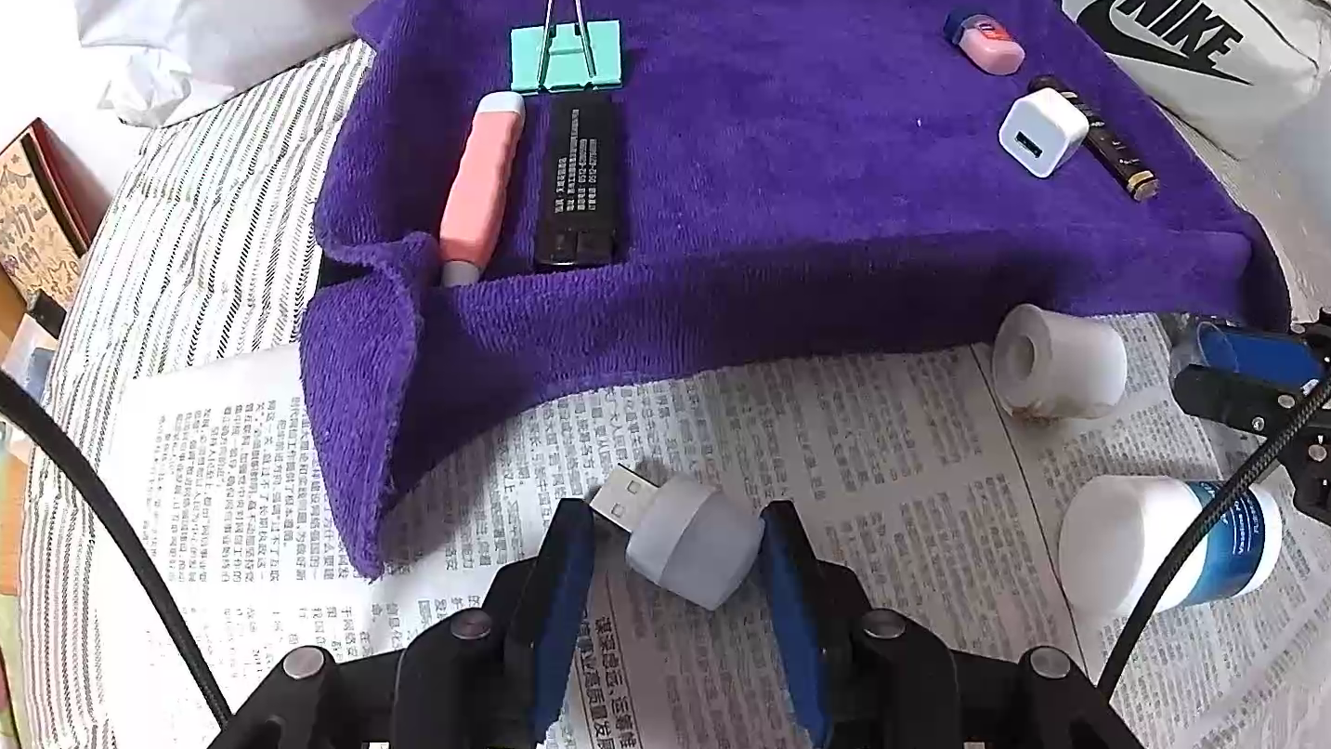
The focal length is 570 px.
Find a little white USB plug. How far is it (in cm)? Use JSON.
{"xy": [696, 541], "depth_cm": 10.7}
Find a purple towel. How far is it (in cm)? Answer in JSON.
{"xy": [820, 189], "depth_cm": 17.0}
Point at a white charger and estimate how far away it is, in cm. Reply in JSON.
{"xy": [1042, 130], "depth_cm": 17.0}
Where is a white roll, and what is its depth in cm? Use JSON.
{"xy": [1057, 365], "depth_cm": 11.9}
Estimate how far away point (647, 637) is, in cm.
11.4
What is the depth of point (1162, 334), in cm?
15.7
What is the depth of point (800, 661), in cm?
7.9
